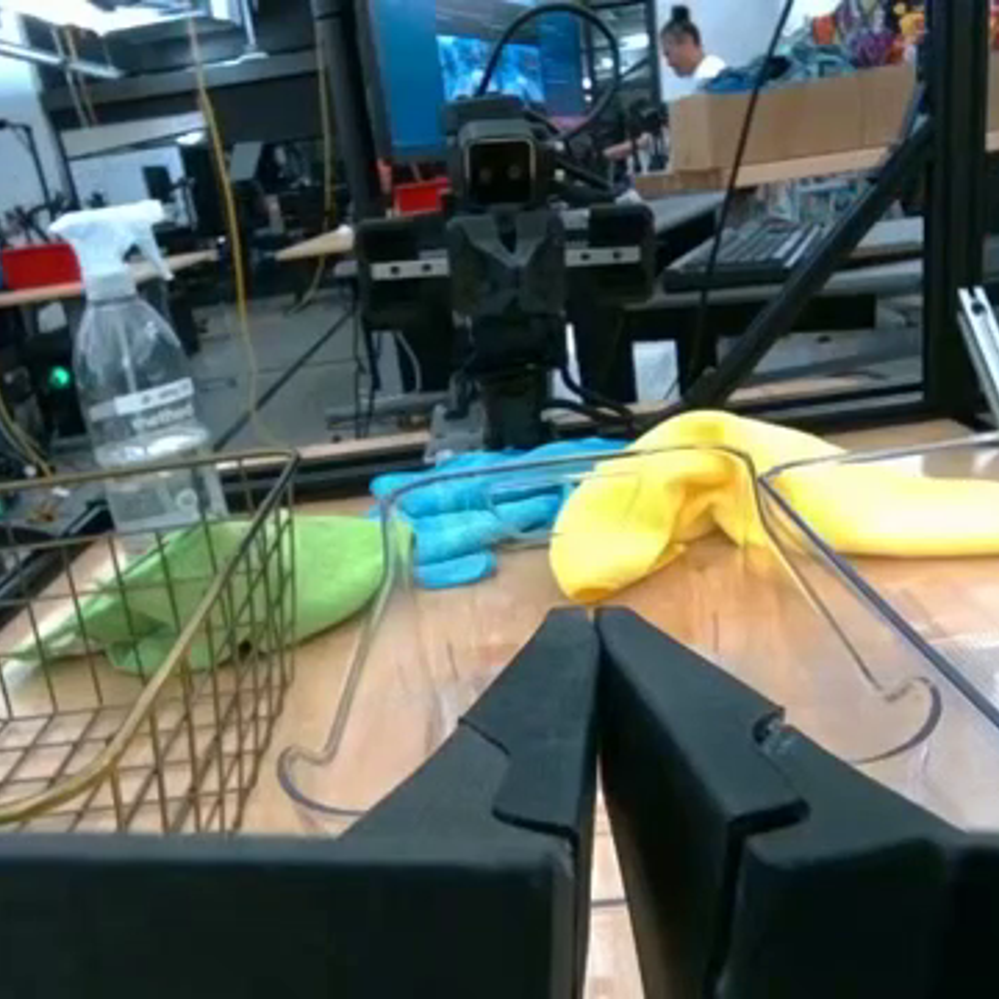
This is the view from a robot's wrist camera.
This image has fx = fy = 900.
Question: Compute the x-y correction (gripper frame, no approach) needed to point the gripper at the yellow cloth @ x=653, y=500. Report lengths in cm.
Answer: 7.6 centimetres right / 12.7 centimetres down.

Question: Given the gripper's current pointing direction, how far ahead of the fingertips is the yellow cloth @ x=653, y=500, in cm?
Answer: Around 42.0 centimetres.

